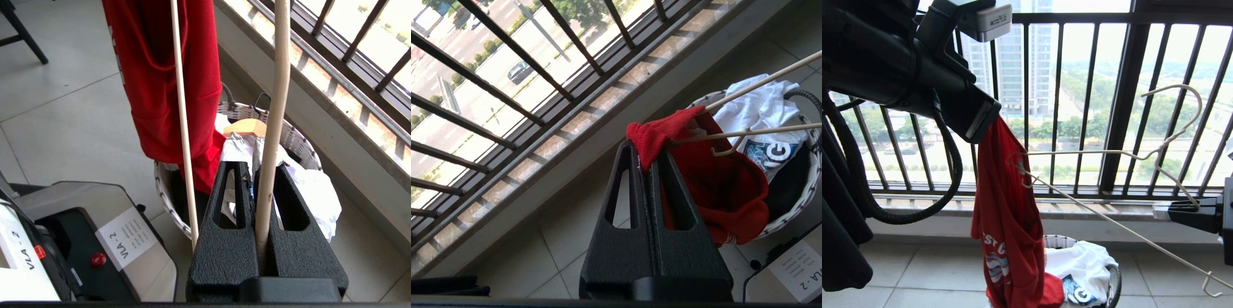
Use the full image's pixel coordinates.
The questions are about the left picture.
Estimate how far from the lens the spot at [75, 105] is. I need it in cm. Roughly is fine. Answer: 111 cm
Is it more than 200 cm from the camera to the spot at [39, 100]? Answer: no
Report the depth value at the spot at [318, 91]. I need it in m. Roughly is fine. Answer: 0.83 m
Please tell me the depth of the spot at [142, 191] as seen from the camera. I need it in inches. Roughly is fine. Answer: 38 in
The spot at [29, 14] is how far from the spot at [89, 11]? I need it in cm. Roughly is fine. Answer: 26 cm
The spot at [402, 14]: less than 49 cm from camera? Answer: no
